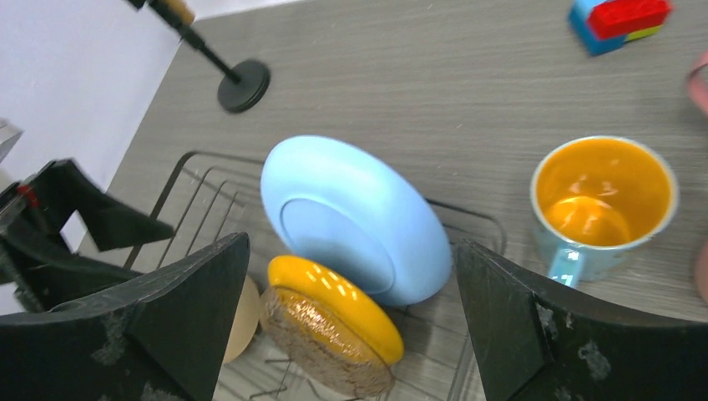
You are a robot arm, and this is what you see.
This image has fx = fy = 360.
1. do i go right to grab the blue mug seen at (x=601, y=196)?
Yes.
2. how much further does the gripper need to advance to be level with the blue mug seen at (x=601, y=196)
[cm]
I'd say 12.6 centimeters.
3. How far does the hand need to go straight ahead to be even with the blue plate seen at (x=354, y=217) in cm?
8.1 centimeters in the pointing direction.
